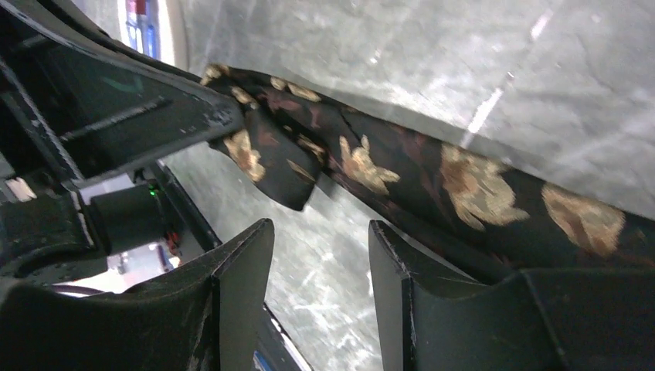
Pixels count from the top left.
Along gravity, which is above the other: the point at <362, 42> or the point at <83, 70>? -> point at <83, 70>
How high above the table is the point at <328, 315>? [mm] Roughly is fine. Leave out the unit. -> 0
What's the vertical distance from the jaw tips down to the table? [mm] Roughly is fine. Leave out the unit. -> 24
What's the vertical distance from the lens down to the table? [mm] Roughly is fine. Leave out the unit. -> 114
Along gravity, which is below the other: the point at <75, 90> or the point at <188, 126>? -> point at <188, 126>
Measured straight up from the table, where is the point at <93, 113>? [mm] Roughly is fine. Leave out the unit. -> 82
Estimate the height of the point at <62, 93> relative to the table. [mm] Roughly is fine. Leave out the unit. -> 91
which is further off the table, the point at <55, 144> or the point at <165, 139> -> point at <55, 144>
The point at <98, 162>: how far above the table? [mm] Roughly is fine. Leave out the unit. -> 85
